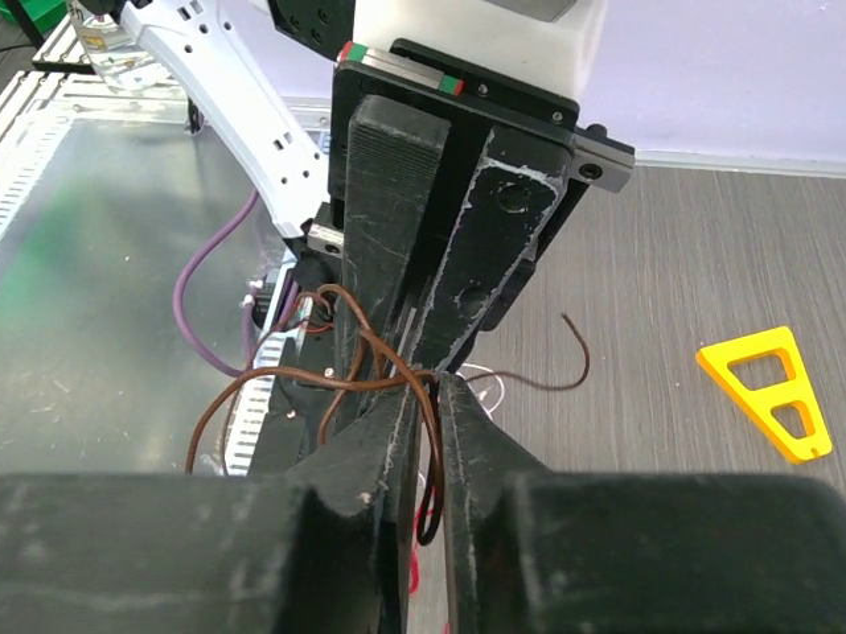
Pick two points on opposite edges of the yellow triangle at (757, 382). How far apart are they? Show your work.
Actual span ≈ 11.8 cm
Edge pixels: (741, 337), (786, 459)
Apparent span = √((786 - 741)² + (459 - 337)²) = 130 px
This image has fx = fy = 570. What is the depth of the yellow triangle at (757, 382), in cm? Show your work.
Depth = focal length · actual span / apparent span = 570 · 11.8 / 130 = 51.7 cm
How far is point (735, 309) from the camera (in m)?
0.591
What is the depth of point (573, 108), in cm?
13.9
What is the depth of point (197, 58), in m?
0.399
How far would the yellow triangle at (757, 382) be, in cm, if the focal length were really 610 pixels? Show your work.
Depth = focal length · actual span / apparent span = 610 · 11.8 / 130 = 55.4 cm
